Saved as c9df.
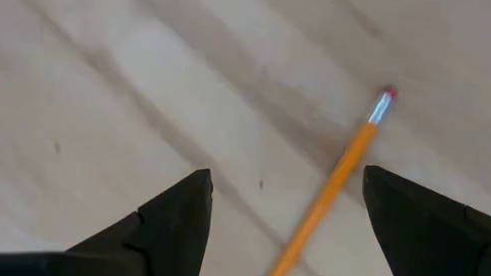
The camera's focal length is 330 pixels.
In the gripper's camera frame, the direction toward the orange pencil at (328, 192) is down.
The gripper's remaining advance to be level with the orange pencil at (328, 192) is 4.6 centimeters.
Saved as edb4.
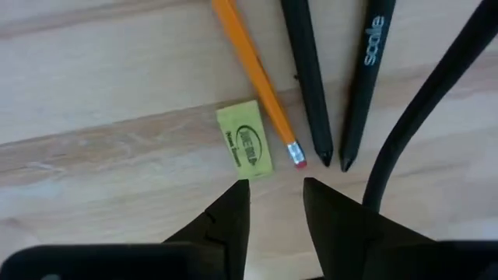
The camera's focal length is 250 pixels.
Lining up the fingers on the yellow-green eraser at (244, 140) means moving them 1.3 centimeters to the left and 1.4 centimeters up.
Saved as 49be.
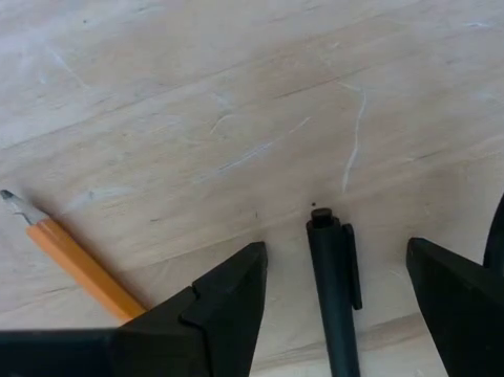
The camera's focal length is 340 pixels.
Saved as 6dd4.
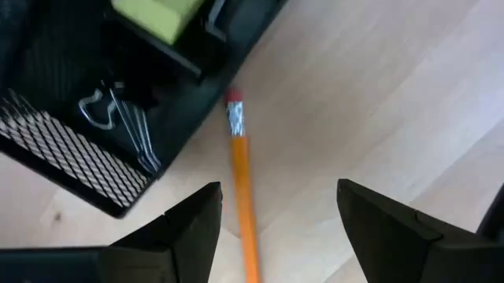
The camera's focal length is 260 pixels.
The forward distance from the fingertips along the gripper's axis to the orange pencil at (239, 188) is 0.9 centimeters.
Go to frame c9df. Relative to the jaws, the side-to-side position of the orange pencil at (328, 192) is 2.6 centimeters to the right.
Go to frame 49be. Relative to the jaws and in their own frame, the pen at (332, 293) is 0.2 centimeters to the left, 0.6 centimeters down and 1.5 centimeters back.
